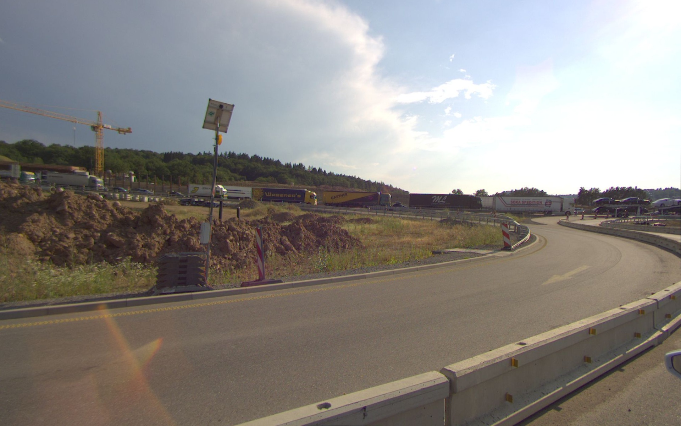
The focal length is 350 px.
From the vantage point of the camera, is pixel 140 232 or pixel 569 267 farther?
pixel 140 232

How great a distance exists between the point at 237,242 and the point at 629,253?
15562mm

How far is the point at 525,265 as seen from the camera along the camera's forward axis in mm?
10676

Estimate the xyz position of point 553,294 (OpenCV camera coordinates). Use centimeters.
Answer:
(409, 147, 678)

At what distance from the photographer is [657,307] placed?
4777 millimetres

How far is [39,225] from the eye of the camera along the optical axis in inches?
409

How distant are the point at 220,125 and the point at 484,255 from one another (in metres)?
10.0

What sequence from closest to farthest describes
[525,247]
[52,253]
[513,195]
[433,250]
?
[52,253], [433,250], [525,247], [513,195]

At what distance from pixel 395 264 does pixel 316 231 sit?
7.21m

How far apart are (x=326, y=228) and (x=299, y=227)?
171 centimetres

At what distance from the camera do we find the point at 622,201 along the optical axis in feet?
247

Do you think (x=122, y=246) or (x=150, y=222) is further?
(x=150, y=222)

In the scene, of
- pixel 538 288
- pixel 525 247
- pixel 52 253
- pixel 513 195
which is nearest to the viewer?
pixel 538 288

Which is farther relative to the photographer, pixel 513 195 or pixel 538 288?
pixel 513 195

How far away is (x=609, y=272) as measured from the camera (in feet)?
31.2

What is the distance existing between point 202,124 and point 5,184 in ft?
34.0

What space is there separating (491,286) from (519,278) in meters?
1.60

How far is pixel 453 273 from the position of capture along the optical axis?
9140mm

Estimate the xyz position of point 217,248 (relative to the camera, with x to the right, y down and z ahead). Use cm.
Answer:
(-410, 103, 1140)

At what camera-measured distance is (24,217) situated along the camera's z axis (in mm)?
10227

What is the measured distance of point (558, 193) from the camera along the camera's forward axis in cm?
7729

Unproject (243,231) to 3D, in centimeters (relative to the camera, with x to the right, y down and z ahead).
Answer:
(-356, 55, 1246)

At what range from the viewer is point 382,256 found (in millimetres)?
13947
